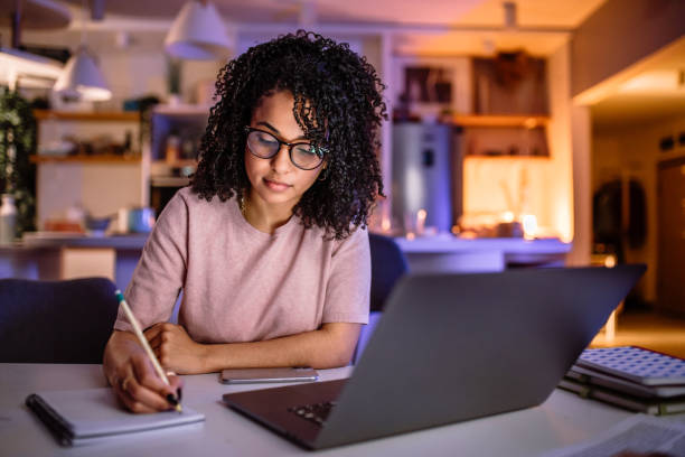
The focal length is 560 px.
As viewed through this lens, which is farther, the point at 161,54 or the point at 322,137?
the point at 161,54

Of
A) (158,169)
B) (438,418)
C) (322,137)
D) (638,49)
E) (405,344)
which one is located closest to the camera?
(405,344)

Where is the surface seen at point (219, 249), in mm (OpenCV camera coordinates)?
(-274, 46, 1251)

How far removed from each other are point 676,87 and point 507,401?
6.13 metres

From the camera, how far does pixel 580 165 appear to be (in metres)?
5.27

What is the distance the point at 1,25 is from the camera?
3.21 metres

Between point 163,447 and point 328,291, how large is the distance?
64cm

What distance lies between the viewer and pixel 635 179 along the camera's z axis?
846cm

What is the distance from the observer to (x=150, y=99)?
17.6 ft

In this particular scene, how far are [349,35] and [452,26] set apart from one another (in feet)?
3.23

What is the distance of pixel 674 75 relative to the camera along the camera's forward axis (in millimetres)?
4996

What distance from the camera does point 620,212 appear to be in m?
8.11

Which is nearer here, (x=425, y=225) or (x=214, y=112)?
(x=214, y=112)

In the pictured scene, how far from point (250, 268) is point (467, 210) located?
4.98m

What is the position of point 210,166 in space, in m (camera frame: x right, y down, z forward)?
(-0.31, -0.15, 1.32)

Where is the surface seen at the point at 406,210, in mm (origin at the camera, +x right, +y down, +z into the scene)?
(630, -181, 5469)

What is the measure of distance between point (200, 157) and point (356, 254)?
0.50 meters

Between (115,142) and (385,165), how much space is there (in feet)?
9.13

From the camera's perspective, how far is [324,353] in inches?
42.9

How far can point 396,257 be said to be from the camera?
2.13m

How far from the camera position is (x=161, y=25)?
17.5ft

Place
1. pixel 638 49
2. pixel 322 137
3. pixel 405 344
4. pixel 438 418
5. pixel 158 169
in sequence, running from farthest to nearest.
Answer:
1. pixel 158 169
2. pixel 638 49
3. pixel 322 137
4. pixel 438 418
5. pixel 405 344

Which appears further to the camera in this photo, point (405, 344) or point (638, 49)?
point (638, 49)
